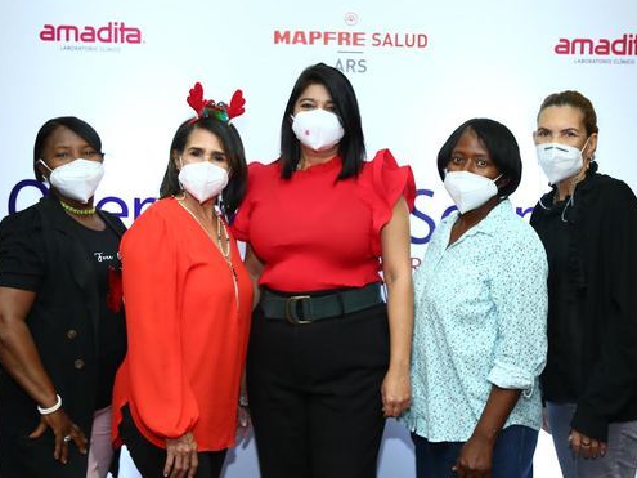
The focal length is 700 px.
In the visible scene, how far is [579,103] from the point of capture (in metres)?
2.11

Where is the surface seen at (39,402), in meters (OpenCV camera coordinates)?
(-0.81, 0.47, 2.04)

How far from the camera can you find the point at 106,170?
3.03 metres

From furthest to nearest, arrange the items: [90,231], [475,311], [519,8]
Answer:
[519,8] > [90,231] > [475,311]

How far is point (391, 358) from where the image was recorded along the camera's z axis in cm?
196

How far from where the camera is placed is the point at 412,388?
6.47 ft

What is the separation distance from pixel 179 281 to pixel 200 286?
5 centimetres

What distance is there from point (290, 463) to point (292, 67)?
1659 millimetres

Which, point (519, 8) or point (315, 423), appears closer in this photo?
point (315, 423)

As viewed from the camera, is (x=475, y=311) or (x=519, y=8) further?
(x=519, y=8)

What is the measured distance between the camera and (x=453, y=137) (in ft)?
6.32

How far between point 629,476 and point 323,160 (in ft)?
4.24

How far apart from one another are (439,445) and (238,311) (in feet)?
2.16

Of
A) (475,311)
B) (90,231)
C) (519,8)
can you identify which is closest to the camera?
(475,311)

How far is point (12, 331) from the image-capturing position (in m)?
1.99

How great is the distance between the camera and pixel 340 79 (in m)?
2.06

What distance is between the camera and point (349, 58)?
9.64 ft

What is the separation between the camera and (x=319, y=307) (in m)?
1.96

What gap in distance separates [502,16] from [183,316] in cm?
194

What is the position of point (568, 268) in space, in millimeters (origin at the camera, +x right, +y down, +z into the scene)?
(712, 84, 1964)

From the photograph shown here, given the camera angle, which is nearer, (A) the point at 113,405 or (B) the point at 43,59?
(A) the point at 113,405

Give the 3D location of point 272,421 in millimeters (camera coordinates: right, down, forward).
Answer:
(-133, 526, 2015)

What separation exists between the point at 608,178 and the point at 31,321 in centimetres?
174
